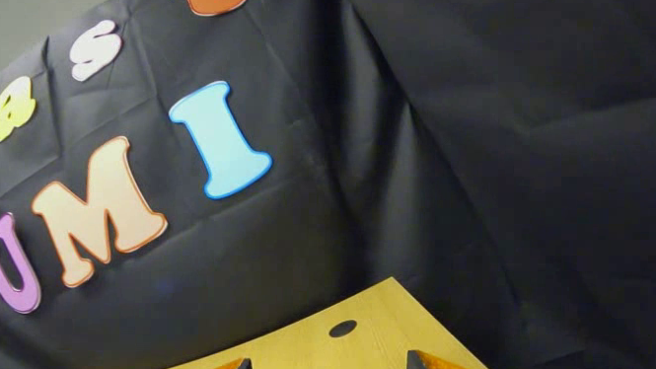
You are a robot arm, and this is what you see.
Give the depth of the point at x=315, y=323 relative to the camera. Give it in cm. 58.0 centimeters
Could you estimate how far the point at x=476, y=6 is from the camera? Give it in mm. 486 millimeters
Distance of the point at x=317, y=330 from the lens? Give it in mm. 542 millimeters
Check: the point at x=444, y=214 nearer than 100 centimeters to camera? Yep
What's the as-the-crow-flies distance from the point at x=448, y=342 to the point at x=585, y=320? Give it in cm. 47.8 centimeters
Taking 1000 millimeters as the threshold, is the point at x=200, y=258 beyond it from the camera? Nope
